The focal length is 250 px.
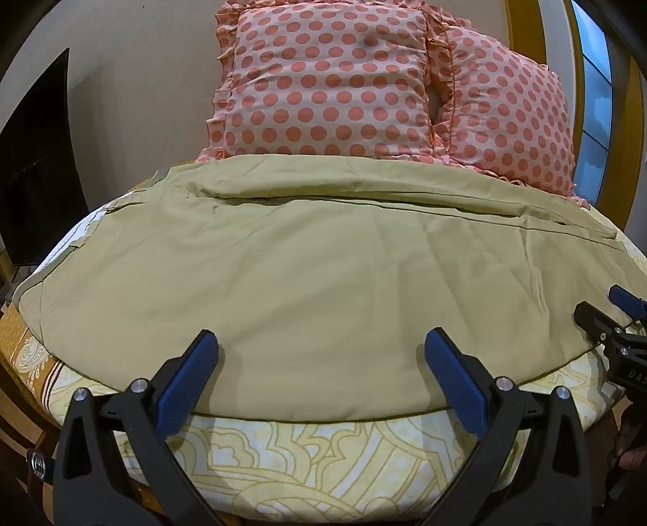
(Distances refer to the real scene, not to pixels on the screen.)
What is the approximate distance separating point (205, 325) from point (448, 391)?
0.124 meters

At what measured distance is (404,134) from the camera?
402mm

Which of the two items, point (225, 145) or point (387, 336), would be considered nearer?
point (387, 336)

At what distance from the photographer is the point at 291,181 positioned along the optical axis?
25.4 cm

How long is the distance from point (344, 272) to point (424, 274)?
0.054 metres

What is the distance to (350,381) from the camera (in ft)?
0.332

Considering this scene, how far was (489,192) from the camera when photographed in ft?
0.852

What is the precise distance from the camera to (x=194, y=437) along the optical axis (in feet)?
0.248

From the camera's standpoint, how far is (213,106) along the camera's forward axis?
449mm

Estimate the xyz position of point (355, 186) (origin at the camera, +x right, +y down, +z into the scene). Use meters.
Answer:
(0.034, -0.082, 0.249)

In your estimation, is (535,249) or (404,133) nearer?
(535,249)

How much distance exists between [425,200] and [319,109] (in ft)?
0.911

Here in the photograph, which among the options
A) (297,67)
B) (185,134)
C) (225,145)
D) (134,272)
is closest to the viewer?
(134,272)

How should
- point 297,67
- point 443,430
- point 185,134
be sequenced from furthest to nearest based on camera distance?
point 185,134 → point 297,67 → point 443,430

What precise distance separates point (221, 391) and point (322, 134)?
430mm

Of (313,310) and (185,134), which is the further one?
(185,134)

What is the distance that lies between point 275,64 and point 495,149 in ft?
1.549

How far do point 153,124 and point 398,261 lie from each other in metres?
0.740

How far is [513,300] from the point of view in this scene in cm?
13.4

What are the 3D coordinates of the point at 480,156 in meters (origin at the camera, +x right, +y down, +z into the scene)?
(0.326, -0.225, 0.399)

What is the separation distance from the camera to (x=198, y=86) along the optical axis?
1.479 feet

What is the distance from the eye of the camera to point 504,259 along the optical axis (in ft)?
0.554

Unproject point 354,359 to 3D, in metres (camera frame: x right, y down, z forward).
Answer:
(0.015, 0.044, 0.111)
